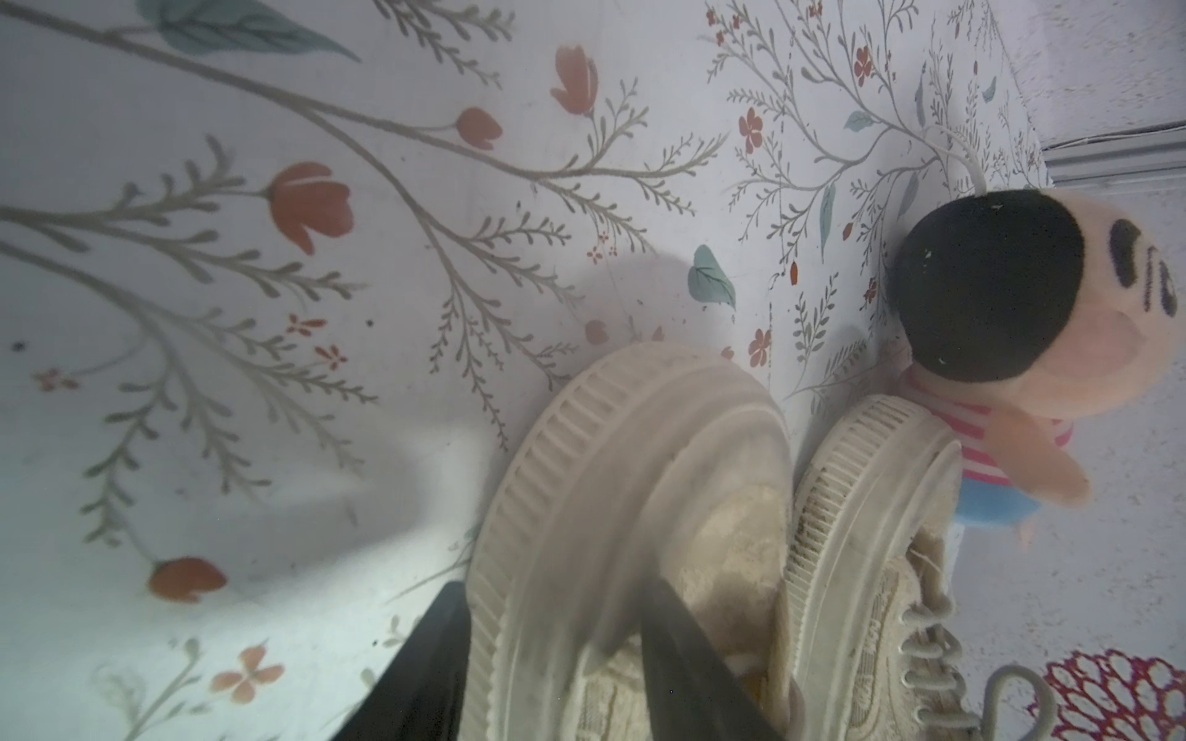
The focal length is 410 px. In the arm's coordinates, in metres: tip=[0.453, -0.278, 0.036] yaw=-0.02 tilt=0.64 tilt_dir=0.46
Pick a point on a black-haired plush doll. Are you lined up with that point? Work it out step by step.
Black-haired plush doll: at (989, 289)
Spot straight below the gripper: (564, 600)
Error right in the picture: about 0.219 m
Error up in the picture: about 0.062 m
Picture right, in the arm's axes = (cos(yaw), sin(yaw)) = (cos(-0.02), sin(-0.02)) = (1.000, -0.020)
Picture up, in the arm's axes = (-sin(yaw), cos(yaw)) = (0.020, 1.000)
Move = error right * picture right + error up * picture up = 0.219 * (1.000, -0.020) + 0.062 * (0.020, 1.000) = (0.220, 0.058) m
New position = tip + move = (0.453, -0.278) + (0.220, 0.058) = (0.673, -0.220) m
Length of the move = sqrt(0.220^2 + 0.058^2) = 0.228 m
Lined up (within 0.02 m)? 0.228 >= 0.02, so no
